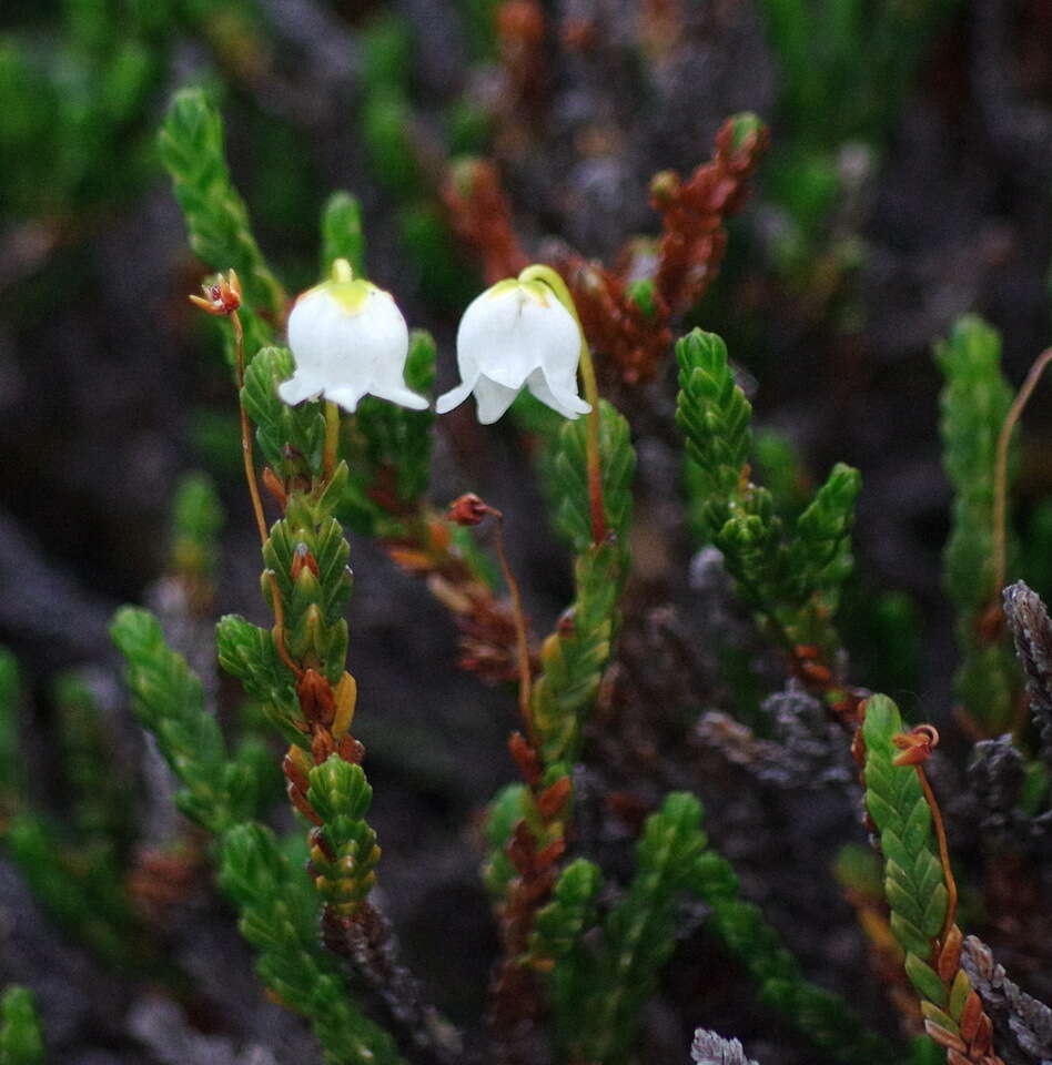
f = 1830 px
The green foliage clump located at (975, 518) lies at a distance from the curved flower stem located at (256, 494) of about 5cm.
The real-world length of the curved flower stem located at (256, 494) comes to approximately 2cm.
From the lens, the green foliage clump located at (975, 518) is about 11cm away.
